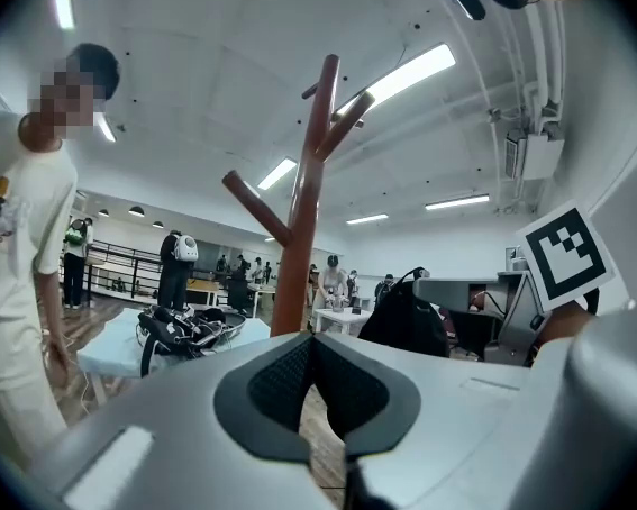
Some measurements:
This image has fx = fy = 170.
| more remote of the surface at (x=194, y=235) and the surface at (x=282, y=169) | the surface at (x=194, y=235) |
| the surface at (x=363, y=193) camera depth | 412 cm |
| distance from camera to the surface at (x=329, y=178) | 373 cm |
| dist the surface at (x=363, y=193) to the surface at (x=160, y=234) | 565 cm |
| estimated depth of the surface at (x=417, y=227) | 450 cm |
